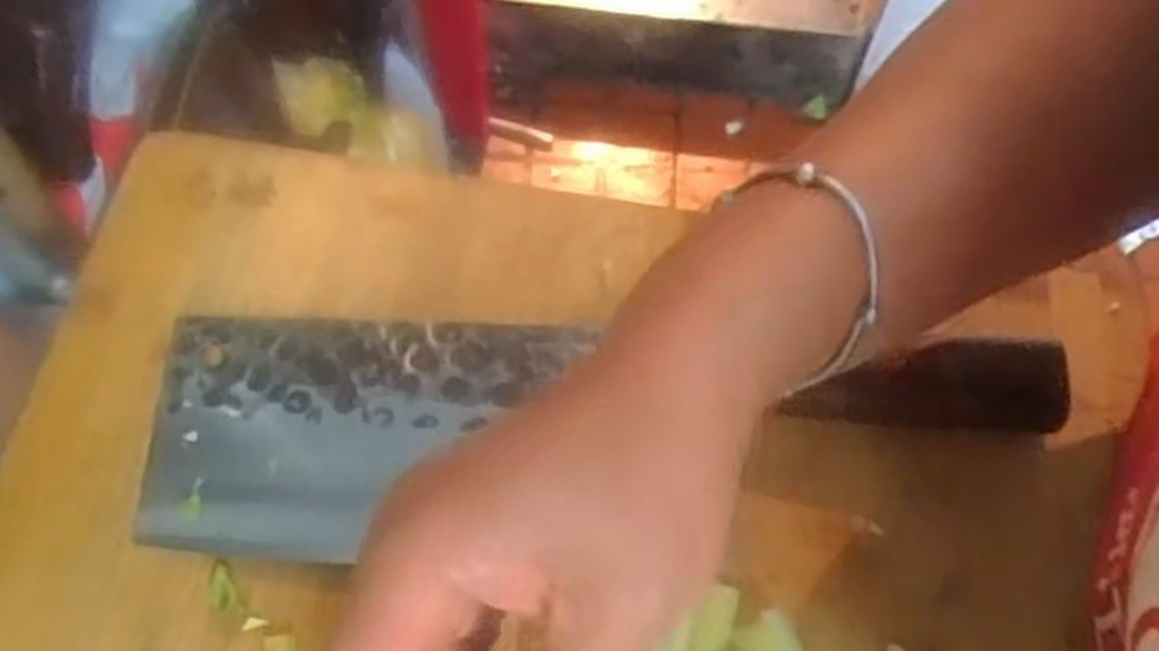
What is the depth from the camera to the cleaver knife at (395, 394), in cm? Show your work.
Edges: (152, 423), (1066, 423)
True size across the line of sight: about 31.0 cm
Apparent size = 1066 - 152 = 914 px
Focal length: about 1060 px
Depth = focal length * true size / apparent size = 1060 * 31.0 / 914 = 36.0 cm
